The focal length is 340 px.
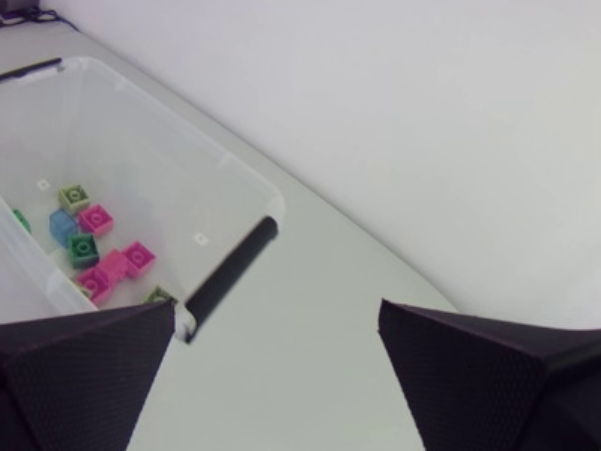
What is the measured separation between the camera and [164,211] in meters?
0.332

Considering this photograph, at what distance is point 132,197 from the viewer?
1.112ft

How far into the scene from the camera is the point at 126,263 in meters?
0.327

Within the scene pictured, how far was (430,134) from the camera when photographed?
0.536 meters

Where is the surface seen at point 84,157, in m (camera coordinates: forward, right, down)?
(0.335, -0.249, -0.080)

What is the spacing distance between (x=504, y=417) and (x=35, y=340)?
8.4cm

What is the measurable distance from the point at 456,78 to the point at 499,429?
54.8 cm

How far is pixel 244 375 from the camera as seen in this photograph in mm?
348

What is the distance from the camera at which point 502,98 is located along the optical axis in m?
0.458

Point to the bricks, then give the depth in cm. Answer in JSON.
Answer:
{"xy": [87, 242], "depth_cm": 32.5}

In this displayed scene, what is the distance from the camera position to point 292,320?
0.431 meters

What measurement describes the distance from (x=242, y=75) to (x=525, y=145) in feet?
1.723

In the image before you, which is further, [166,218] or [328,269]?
[328,269]

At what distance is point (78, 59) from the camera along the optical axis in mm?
272

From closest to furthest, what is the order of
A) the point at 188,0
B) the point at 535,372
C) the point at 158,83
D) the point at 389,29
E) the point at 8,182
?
the point at 535,372 → the point at 8,182 → the point at 389,29 → the point at 188,0 → the point at 158,83

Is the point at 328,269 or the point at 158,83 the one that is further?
the point at 158,83

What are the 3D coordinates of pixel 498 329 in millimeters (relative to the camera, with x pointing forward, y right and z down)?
(61, 41, 22)

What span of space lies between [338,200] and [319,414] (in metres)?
0.407
